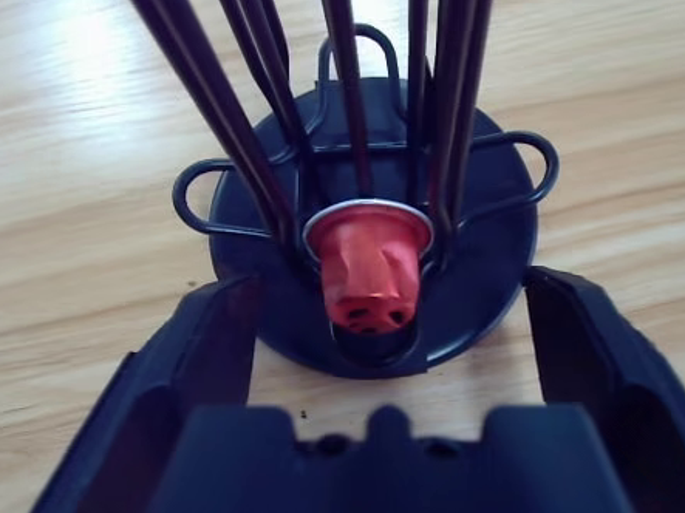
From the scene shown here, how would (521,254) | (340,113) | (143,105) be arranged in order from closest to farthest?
1. (521,254)
2. (340,113)
3. (143,105)

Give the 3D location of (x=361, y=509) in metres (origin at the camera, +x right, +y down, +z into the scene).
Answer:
(0.002, 0.026, 0.045)

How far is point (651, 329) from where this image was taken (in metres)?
0.14

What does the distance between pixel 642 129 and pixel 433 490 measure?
171mm

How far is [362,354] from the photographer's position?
0.448ft

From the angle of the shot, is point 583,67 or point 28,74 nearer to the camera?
point 583,67

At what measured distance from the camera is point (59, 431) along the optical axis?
0.494ft

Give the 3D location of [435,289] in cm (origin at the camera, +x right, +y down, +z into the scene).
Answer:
(2.9, 1.1, 14.3)

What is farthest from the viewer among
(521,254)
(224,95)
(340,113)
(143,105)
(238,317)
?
(143,105)

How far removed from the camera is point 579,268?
14.8cm

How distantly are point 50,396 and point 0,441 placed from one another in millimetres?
20

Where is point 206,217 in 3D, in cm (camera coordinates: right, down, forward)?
(-4.9, -1.4, 17.4)

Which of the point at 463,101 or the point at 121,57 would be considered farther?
the point at 121,57

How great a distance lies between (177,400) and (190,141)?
0.437ft

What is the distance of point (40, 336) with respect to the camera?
164 mm

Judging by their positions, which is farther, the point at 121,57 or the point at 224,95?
the point at 121,57

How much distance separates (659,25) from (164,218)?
20.6 centimetres

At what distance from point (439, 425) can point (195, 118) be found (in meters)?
0.15

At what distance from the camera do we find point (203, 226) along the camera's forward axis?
14.6 centimetres

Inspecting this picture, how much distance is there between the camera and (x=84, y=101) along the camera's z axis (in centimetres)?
20.0

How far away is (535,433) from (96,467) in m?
0.06

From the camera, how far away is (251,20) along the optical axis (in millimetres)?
108

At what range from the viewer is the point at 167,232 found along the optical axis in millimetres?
173
